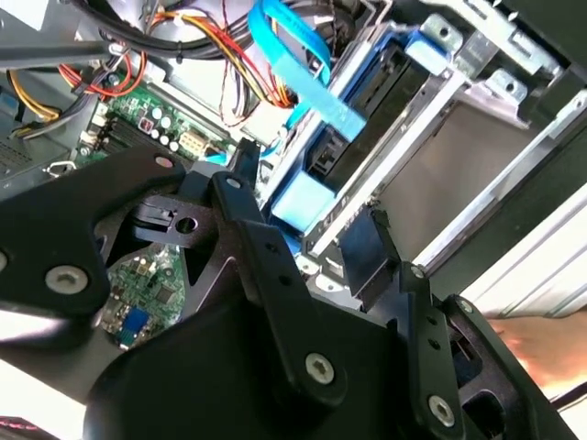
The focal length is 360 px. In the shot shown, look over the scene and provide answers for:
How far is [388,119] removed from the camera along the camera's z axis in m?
0.16

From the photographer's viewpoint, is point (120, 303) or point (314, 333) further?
point (120, 303)

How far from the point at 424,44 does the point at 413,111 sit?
3.0 cm

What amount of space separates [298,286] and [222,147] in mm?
252

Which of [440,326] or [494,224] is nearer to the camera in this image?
[440,326]

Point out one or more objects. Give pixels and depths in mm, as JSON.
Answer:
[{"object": "blue carrier", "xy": [298, 196], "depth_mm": 177}]

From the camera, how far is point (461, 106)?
0.883ft

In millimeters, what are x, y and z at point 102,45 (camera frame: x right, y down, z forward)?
(-136, -124, 258)

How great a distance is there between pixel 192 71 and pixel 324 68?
0.14m

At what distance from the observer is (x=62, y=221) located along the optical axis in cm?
7.1

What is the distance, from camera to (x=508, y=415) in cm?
9.0

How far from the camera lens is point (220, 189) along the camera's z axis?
4.21 inches

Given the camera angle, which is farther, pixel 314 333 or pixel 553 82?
pixel 553 82

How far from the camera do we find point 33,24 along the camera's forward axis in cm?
14.5

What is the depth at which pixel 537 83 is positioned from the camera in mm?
142

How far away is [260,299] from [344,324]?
2.6cm

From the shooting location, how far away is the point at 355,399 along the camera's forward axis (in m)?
0.07

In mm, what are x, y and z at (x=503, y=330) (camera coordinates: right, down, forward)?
(222, 118, 377)
